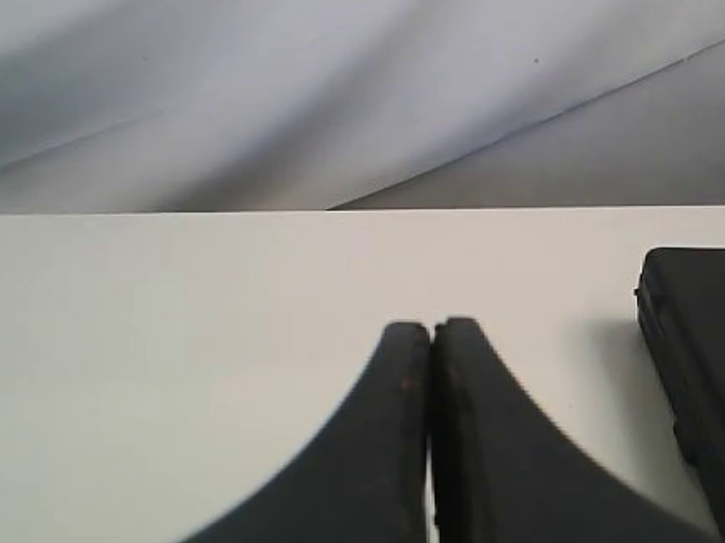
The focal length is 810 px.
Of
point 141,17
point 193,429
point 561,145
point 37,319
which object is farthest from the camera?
point 561,145

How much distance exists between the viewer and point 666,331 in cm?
45.1

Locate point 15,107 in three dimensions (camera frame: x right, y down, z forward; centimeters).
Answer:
(-38.3, -18.4, 93.0)

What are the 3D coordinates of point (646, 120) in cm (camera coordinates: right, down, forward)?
(33.3, -17.7, 93.0)

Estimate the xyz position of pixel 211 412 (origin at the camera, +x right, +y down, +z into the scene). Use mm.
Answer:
(-84, 78, 476)

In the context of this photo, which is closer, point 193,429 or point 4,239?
point 193,429

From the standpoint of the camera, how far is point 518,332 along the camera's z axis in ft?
1.739

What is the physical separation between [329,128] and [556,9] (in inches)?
11.40

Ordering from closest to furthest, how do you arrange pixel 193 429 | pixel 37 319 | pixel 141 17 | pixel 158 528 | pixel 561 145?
pixel 158 528
pixel 193 429
pixel 37 319
pixel 141 17
pixel 561 145

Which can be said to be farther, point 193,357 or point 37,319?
point 37,319

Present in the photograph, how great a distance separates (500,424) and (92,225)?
0.666 metres

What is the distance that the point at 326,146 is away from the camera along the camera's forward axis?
3.112ft

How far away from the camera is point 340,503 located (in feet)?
0.235

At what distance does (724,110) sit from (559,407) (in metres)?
0.615

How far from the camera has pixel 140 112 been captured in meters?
0.931

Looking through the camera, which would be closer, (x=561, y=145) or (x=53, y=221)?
(x=53, y=221)

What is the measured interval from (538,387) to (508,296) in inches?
4.10

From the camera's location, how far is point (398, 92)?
0.915 metres

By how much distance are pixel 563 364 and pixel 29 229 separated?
45.4 centimetres

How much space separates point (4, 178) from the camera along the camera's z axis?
0.975 metres

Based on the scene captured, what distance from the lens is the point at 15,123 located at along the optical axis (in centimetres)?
94.1

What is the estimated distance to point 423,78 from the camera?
0.907 metres

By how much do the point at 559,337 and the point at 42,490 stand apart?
0.996 ft
